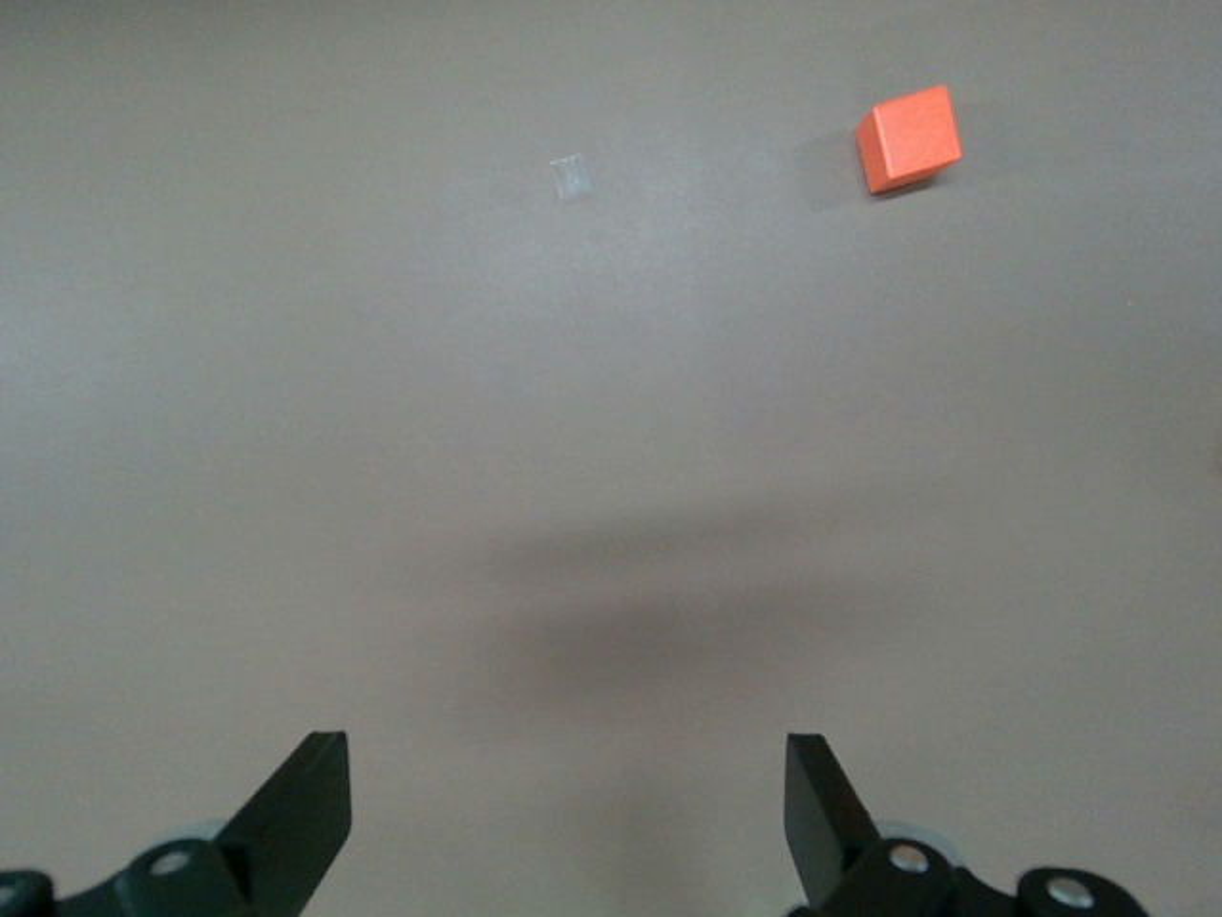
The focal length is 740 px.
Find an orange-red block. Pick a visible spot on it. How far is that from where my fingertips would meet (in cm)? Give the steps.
Where the fingertips would meet: at (570, 746), depth ~ 16.4 cm
Orange-red block: at (911, 140), depth ~ 49.7 cm
Forward = object depth - fingertip depth = 49.7 - 16.4 = 33.3 cm
Right of the fingertips ~ 20.9 cm
Down from the fingertips ~ -28.3 cm
Distance = sqrt(forward**2 + right**2 + down**2) = sqrt(33.3**2 + 20.9**2 + (-28.3)**2) = 48.4 cm
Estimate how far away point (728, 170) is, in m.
0.546
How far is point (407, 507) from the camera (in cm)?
59.4
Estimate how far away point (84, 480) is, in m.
0.606
